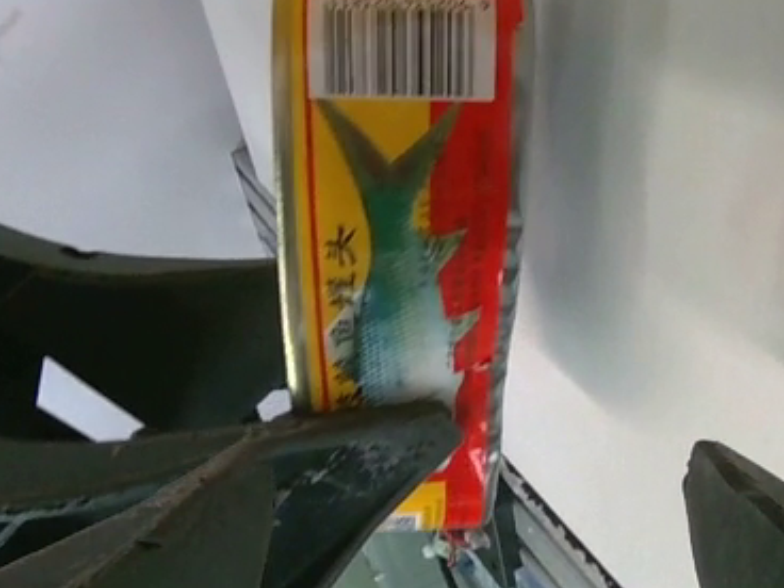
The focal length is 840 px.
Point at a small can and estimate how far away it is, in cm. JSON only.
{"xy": [403, 37], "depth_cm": 13.8}
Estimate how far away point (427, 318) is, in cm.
16.0
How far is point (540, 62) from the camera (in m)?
0.190
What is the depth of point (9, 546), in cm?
14.5
